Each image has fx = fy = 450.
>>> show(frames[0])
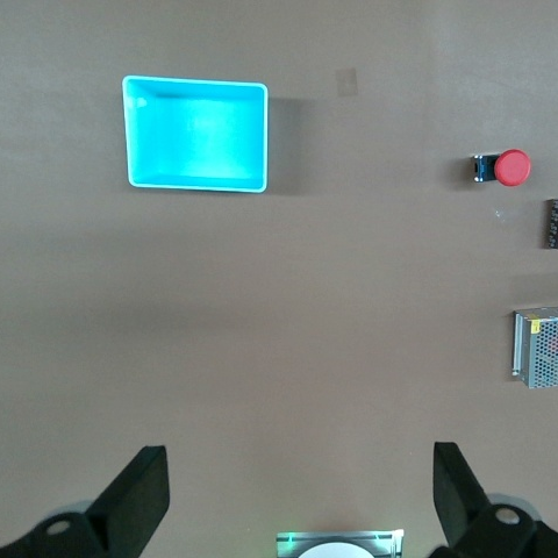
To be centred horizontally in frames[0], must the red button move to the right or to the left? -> left
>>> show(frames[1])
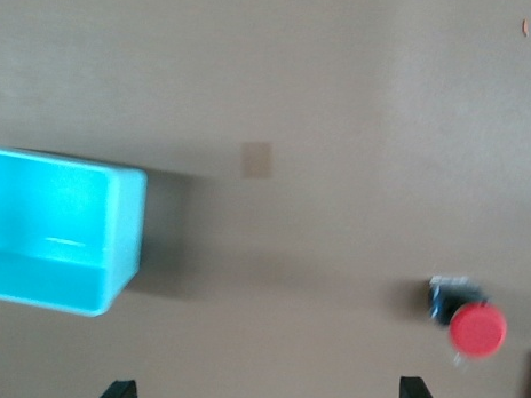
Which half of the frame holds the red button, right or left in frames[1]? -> right
